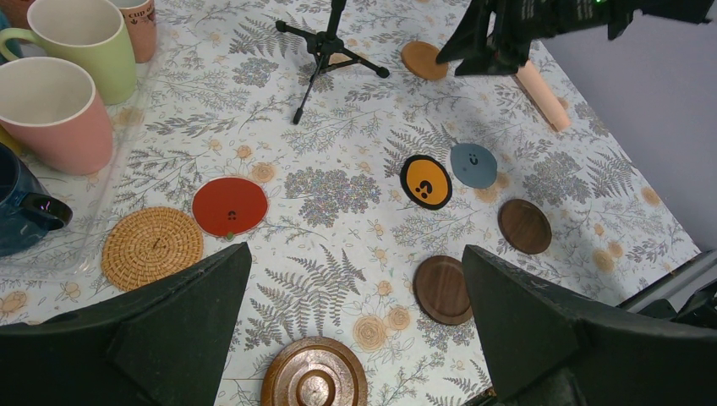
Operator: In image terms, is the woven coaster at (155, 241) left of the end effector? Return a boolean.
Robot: true
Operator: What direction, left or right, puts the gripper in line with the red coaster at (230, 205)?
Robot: The red coaster at (230, 205)? left.
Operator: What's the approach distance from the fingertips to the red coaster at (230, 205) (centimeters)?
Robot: 20.1 cm in the pointing direction.
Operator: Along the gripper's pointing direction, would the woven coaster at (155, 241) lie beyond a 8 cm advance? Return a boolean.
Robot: true
